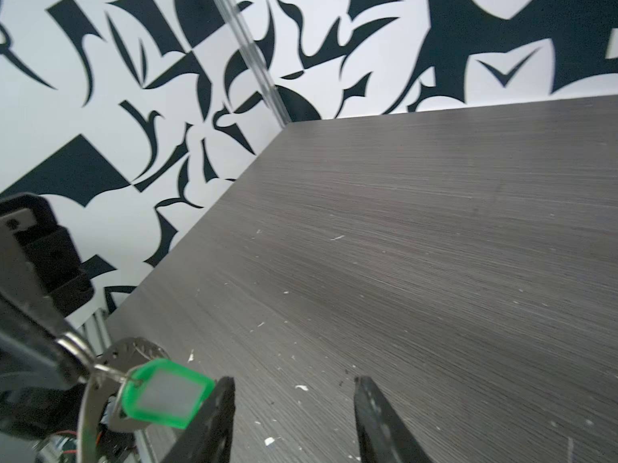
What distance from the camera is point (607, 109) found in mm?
389

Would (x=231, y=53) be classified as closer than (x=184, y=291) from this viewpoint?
No

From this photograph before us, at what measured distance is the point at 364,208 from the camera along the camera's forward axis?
1.522 ft

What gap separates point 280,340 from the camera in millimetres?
366

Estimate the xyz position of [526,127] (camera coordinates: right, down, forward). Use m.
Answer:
(0.329, -0.148, 0.430)

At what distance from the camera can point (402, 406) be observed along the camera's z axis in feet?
0.860

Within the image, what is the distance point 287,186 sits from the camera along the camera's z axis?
0.623 m

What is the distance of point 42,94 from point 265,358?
2.106 feet

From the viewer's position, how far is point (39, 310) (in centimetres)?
10.3

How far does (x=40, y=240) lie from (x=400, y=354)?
314mm

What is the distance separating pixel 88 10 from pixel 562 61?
0.862 m

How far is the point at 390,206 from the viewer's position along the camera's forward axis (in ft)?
1.444

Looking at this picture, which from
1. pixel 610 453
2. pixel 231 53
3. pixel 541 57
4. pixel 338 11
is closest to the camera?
pixel 610 453

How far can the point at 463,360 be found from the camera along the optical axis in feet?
0.874

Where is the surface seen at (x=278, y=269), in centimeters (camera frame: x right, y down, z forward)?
(-5.3, 6.2, 45.7)

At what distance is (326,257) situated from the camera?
428mm

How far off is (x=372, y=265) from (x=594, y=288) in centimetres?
21.3

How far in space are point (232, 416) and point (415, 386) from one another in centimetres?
23.8

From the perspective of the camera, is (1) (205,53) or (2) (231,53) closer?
(1) (205,53)

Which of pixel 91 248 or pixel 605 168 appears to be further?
pixel 91 248

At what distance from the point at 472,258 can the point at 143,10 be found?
0.806 m

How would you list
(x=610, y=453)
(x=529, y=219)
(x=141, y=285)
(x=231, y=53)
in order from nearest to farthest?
(x=610, y=453)
(x=529, y=219)
(x=141, y=285)
(x=231, y=53)

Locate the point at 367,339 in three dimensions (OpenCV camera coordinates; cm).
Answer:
(6.7, 11.9, 31.8)
